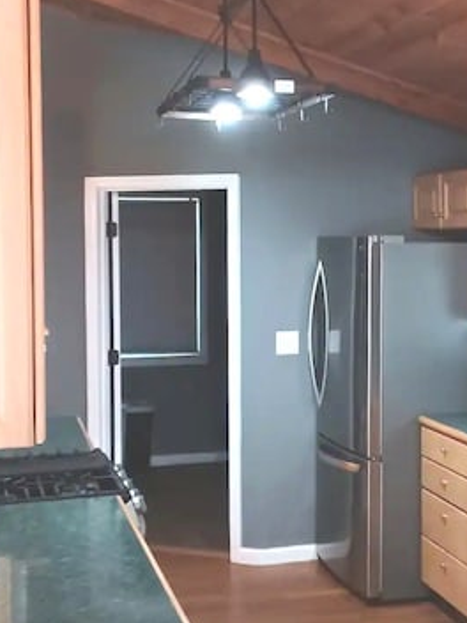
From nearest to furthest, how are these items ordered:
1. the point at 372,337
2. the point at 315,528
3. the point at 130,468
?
the point at 372,337, the point at 315,528, the point at 130,468

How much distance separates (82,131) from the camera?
5397mm

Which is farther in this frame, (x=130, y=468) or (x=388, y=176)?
(x=130, y=468)

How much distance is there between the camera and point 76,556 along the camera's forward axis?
9.44ft

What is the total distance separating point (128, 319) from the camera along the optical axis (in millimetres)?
7527

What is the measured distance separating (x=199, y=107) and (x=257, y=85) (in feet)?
1.09

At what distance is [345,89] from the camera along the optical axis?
209 inches

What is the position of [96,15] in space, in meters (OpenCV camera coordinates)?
(-0.67, -1.47, 5.26)

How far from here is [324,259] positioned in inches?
209

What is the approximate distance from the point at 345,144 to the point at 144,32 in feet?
3.89

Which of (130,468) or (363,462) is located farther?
(130,468)

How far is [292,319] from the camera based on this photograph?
558cm

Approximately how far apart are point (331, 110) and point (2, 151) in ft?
11.8

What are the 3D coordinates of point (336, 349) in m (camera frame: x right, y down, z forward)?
(0.51, 0.18, 5.10)

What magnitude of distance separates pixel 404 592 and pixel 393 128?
7.85 feet

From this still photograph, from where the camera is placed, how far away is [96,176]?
543 centimetres

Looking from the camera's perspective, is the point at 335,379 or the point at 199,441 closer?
the point at 335,379

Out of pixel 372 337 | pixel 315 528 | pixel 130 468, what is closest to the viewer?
pixel 372 337

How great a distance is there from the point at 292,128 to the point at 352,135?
0.33 metres

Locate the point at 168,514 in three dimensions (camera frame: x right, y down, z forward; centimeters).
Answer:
(-38, 122, 653)

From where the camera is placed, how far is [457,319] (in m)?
4.83

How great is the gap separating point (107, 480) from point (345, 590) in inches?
71.4

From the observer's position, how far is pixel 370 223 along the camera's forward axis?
5.64m
